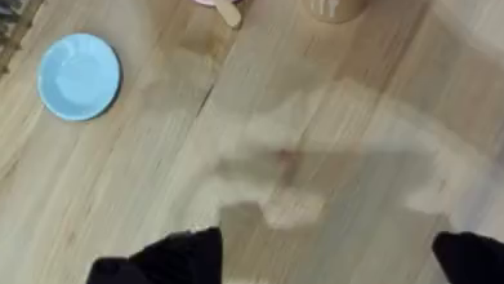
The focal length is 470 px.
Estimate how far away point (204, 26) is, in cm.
41.8
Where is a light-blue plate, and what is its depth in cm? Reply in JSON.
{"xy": [79, 71], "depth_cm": 43.1}
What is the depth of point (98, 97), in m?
0.425
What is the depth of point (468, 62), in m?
0.381
